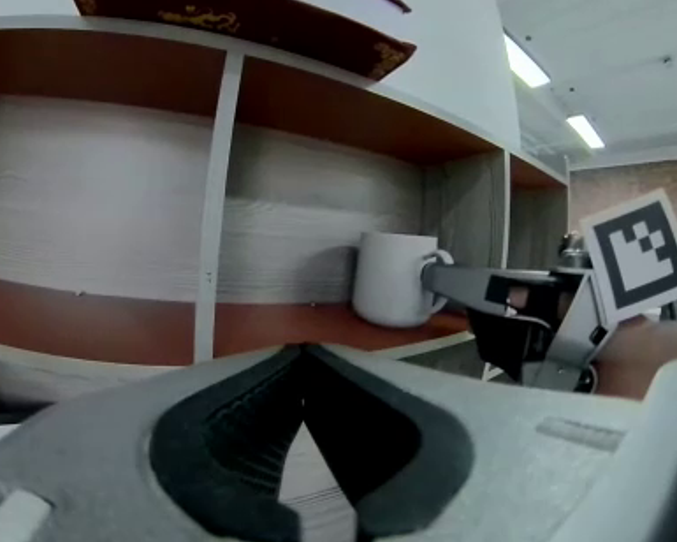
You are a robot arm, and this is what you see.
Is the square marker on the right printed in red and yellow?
No, it's black and white.
How far away from the viewer does the spot at column 533, row 136 sit, in cm? Leave out the unit.
331.7
The spot at column 438, row 30 or the spot at column 127, row 192, which one's closer?
spot at column 127, row 192
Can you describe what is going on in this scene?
A white mug sits in a compartment of a shelf unit with reddish-brown surfaces, and a robot gripper is reaching in at its handle from the right. A square black-and-white marker is attached near that gripper. In the foreground are the dark fingers of another gripper, closest to the camera.
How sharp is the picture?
Somewhat soft and grainy.
How far do you reckon the cup at pixel column 393, row 280 is from the spot at column 94, row 102, in cm? Leave out the unit.
35.3
